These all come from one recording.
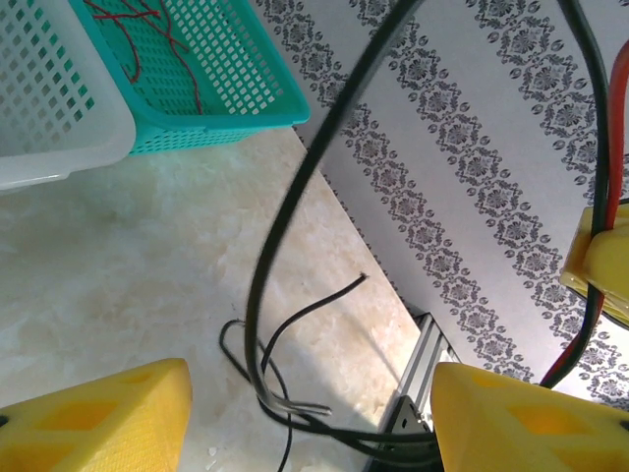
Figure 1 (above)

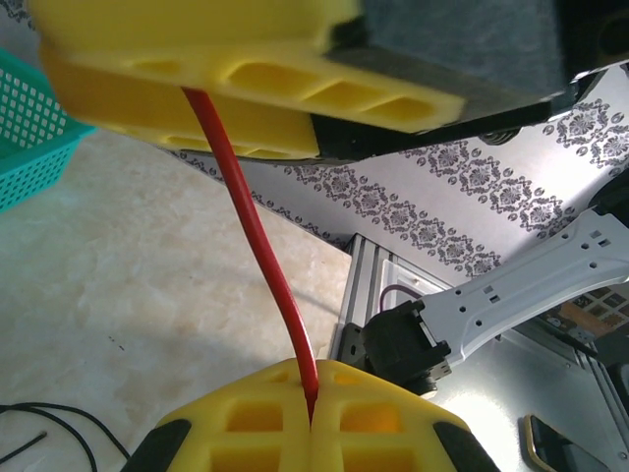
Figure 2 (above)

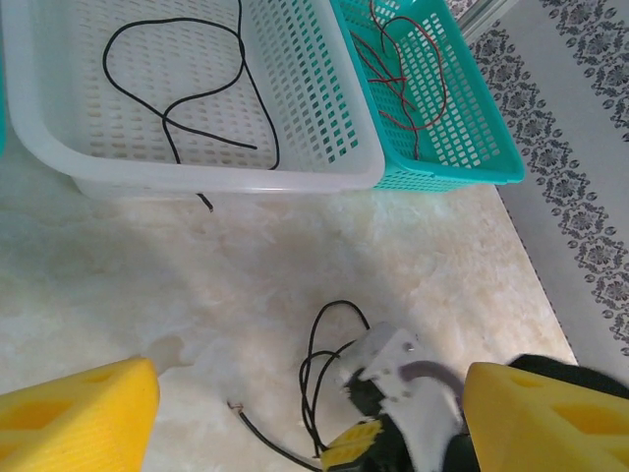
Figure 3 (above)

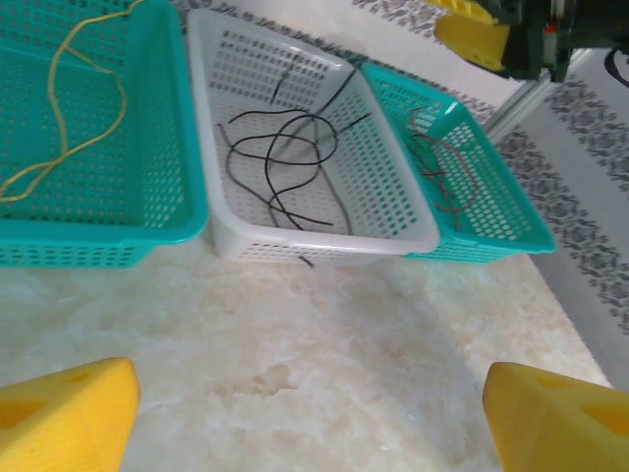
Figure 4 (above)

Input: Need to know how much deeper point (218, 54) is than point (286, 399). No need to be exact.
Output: 0.16 m
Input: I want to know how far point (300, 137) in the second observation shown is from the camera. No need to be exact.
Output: 0.10 m
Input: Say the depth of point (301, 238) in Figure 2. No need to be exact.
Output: 0.63 m
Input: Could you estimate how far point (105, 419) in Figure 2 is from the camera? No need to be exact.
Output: 0.33 m
